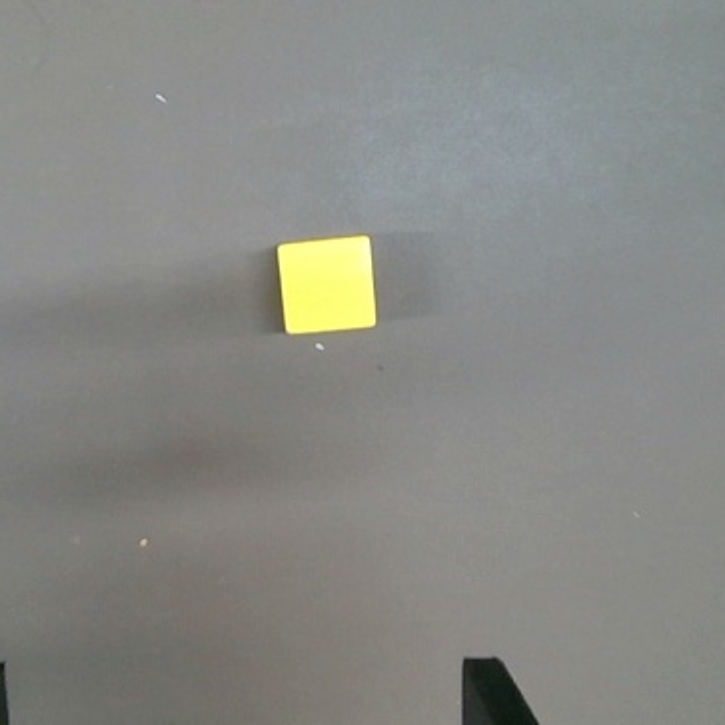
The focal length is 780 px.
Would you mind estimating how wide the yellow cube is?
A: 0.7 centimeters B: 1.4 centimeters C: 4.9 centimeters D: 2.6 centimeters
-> C
